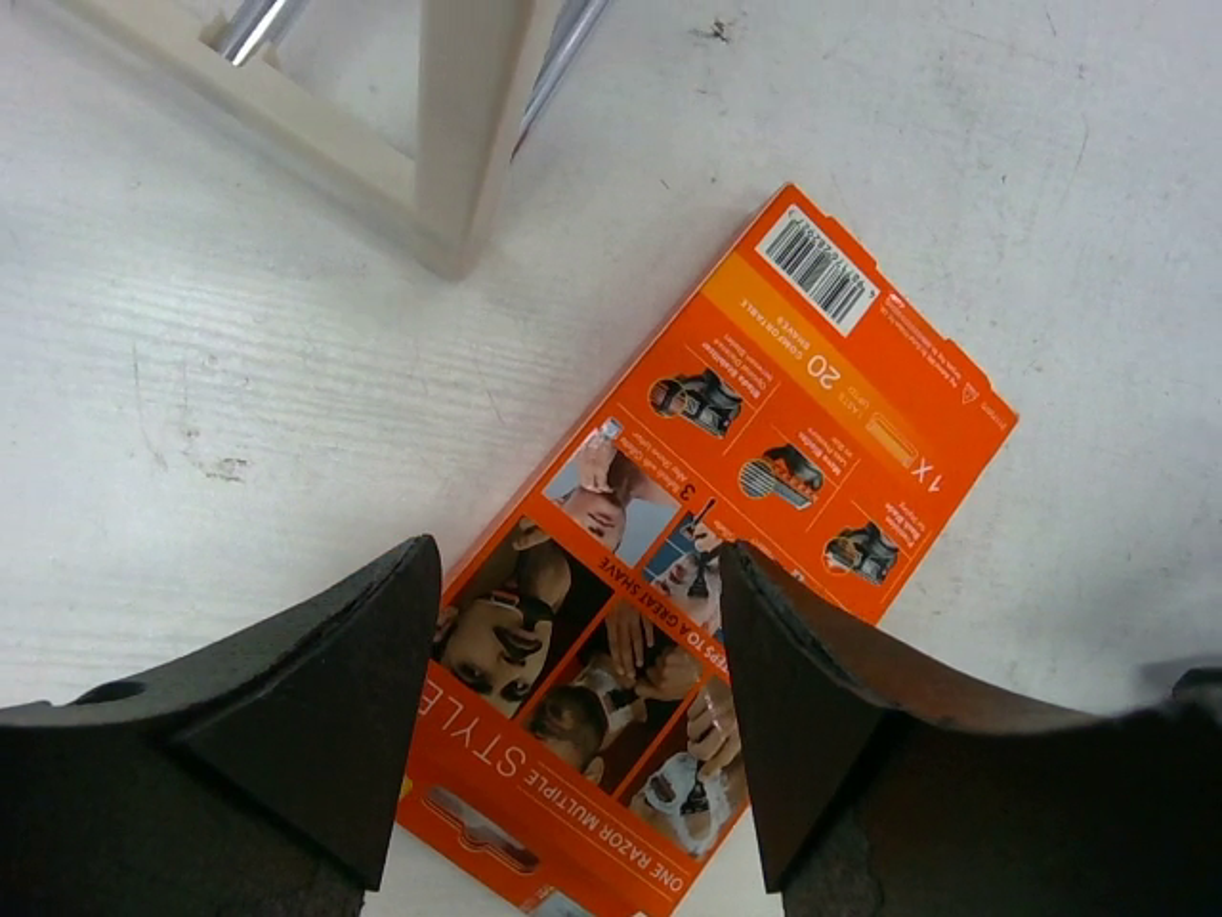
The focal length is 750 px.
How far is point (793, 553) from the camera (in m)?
0.20
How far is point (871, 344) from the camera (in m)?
0.21
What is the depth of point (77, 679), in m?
0.18
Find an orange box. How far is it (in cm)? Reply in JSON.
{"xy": [799, 419], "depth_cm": 19.9}
